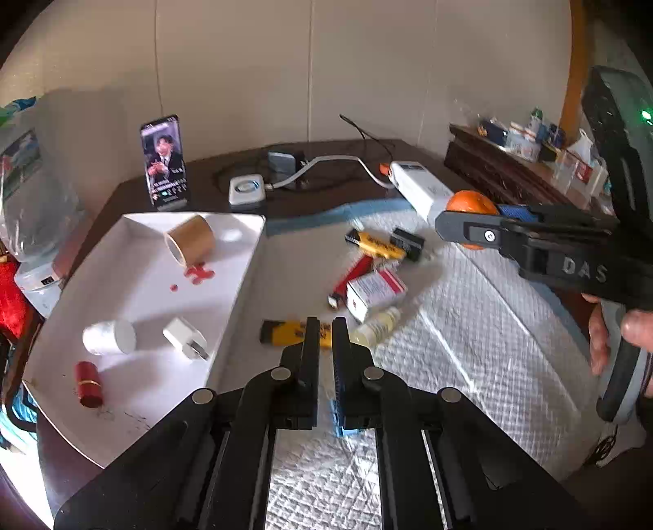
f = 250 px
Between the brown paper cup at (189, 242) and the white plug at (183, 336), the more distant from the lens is the brown paper cup.
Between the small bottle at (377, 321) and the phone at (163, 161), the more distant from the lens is the phone.
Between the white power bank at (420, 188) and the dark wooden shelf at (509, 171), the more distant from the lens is the dark wooden shelf.
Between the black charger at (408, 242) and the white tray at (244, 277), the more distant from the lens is the black charger.
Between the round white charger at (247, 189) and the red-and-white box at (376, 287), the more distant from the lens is the round white charger.
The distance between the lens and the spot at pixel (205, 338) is 217 mm.
